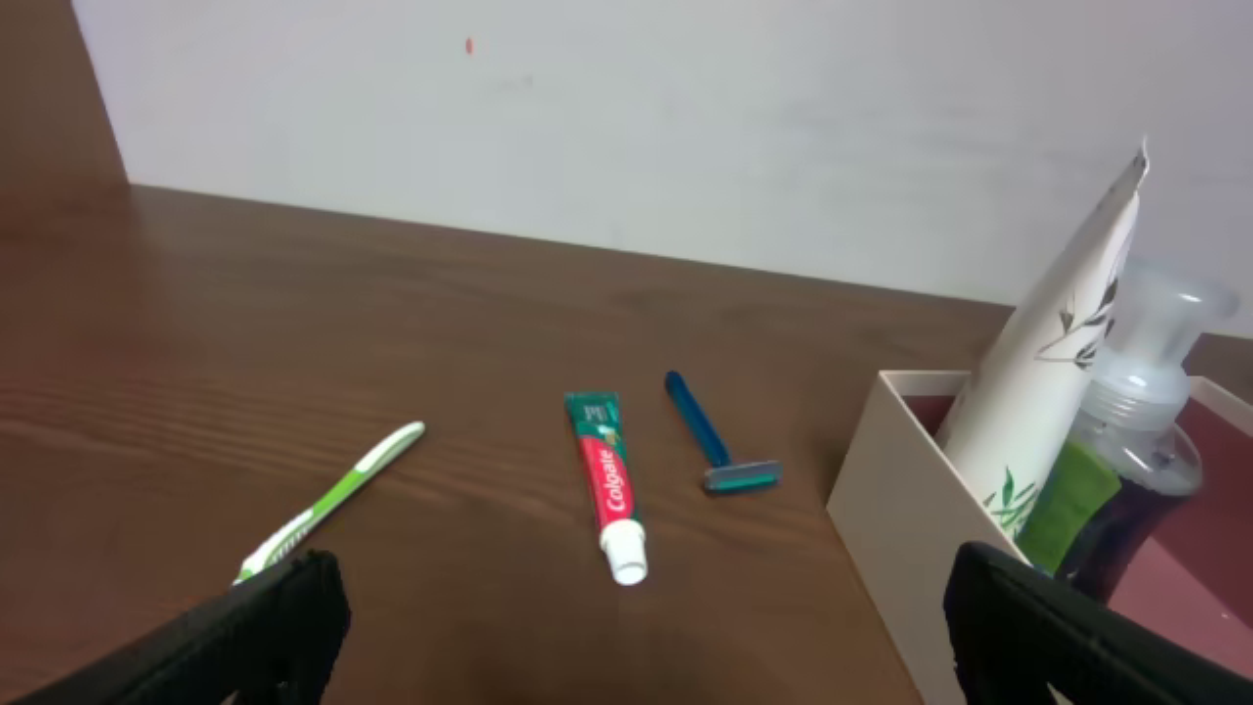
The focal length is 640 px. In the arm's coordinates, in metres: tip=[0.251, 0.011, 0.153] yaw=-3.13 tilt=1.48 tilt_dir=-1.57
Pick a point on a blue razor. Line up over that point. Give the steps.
Blue razor: at (709, 435)
Where the gripper would land: below the picture
Offset right in the picture ≈ 0.067 m
Offset up in the picture ≈ 0.236 m
Picture right, in the arm's axes = (cos(yaw), sin(yaw)) = (cos(-3.13), sin(-3.13)) = (-1.000, -0.012)
Picture up, in the arm's axes = (-sin(yaw), cos(yaw)) = (0.012, -1.000)
Move = offset right × picture right + offset up × picture up = 0.067 × (-1.000, -0.012) + 0.236 × (0.012, -1.000) = (-0.064, -0.237) m
Goal = tip + move = (0.251, 0.011) + (-0.064, -0.237) = (0.187, -0.226) m
Length of the move = √((-0.064)² + (-0.237)²) = 0.245 m
Lined up already (within 0.02 m)? 0.245 ≥ 0.02, so no
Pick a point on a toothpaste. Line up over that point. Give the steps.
Toothpaste: at (609, 486)
Where the gripper would land: below the picture
Offset right in the picture ≈ 0.007 m
Offset up in the picture ≈ 0.173 m
Picture right, in the arm's axes = (cos(yaw), sin(yaw)) = (cos(-3.13), sin(-3.13)) = (-1.000, -0.012)
Picture up, in the arm's axes = (-sin(yaw), cos(yaw)) = (0.012, -1.000)
Move = offset right × picture right + offset up × picture up = 0.007 × (-1.000, -0.012) + 0.173 × (0.012, -1.000) = (-0.005, -0.173) m
Goal = tip + move = (0.251, 0.011) + (-0.005, -0.173) = (0.246, -0.162) m
Length of the move = √((-0.005)² + (-0.173)²) = 0.173 m
Lined up already (within 0.02 m)? 0.173 ≥ 0.02, so no
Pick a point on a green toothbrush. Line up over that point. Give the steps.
Green toothbrush: at (329, 504)
Where the gripper would land: below the picture
Offset right in the picture ≈ -0.126 m
Offset up in the picture ≈ 0.159 m
Picture right, in the arm's axes = (cos(yaw), sin(yaw)) = (cos(-3.13), sin(-3.13)) = (-1.000, -0.012)
Picture up, in the arm's axes = (-sin(yaw), cos(yaw)) = (0.012, -1.000)
Move = offset right × picture right + offset up × picture up = -0.126 × (-1.000, -0.012) + 0.159 × (0.012, -1.000) = (0.128, -0.157) m
Goal = tip + move = (0.251, 0.011) + (0.128, -0.157) = (0.379, -0.146) m
Length of the move = √(0.128² + (-0.157)²) = 0.203 m
Lined up already (within 0.02 m)? 0.203 ≥ 0.02, so no
